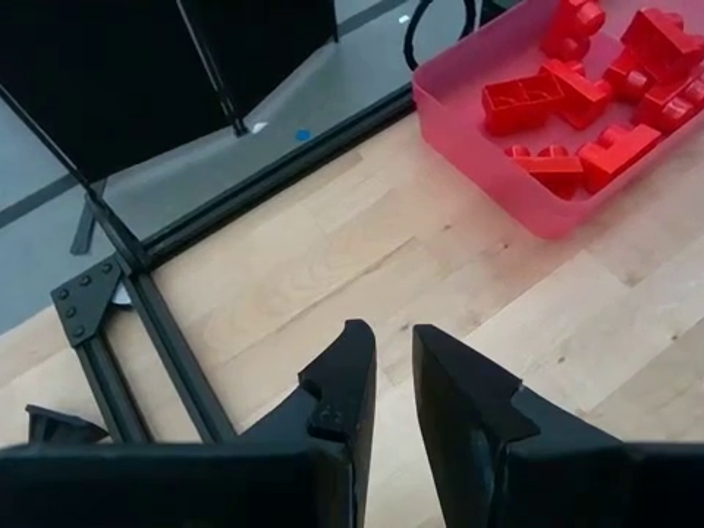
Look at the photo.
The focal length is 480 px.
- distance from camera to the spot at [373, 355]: 9 centimeters
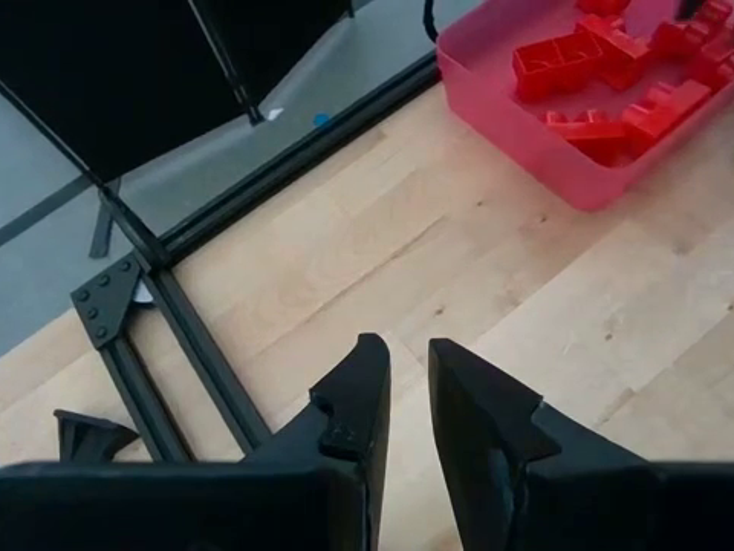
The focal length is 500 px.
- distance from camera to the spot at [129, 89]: 152 centimeters
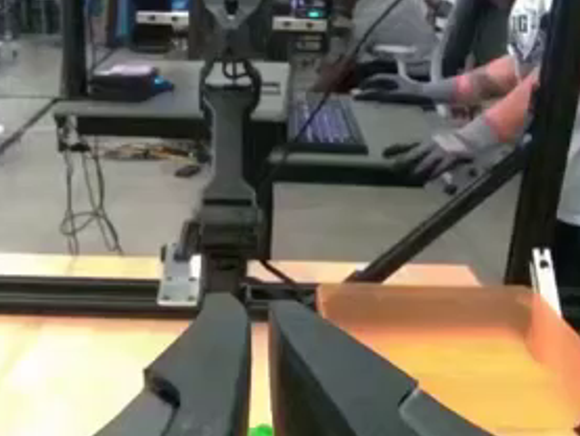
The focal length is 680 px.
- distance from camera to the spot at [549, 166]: 79 centimeters
